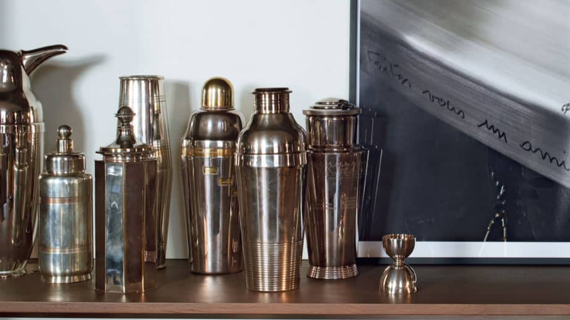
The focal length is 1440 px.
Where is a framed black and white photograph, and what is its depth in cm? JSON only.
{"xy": [549, 104], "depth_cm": 223.7}
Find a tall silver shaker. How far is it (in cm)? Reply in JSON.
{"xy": [271, 191], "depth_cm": 201.2}
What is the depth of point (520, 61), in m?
2.240
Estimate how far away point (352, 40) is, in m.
2.240
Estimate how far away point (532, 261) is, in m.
2.222
